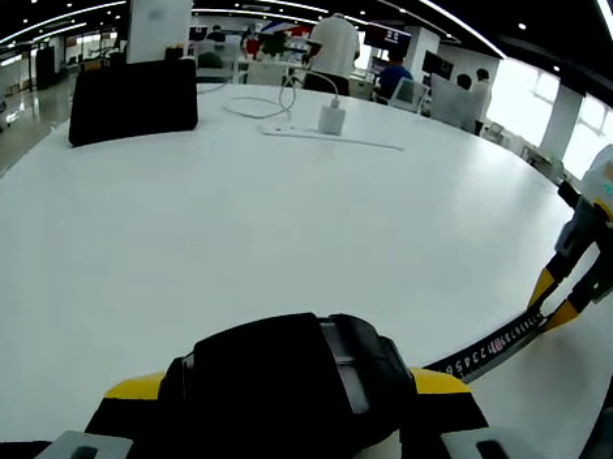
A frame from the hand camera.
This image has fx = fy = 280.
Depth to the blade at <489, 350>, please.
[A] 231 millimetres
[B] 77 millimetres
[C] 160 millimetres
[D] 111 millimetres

C

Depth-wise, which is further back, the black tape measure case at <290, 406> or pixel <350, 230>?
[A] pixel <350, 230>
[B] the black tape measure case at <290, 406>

A

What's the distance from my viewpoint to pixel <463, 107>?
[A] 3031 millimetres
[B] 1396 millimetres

B

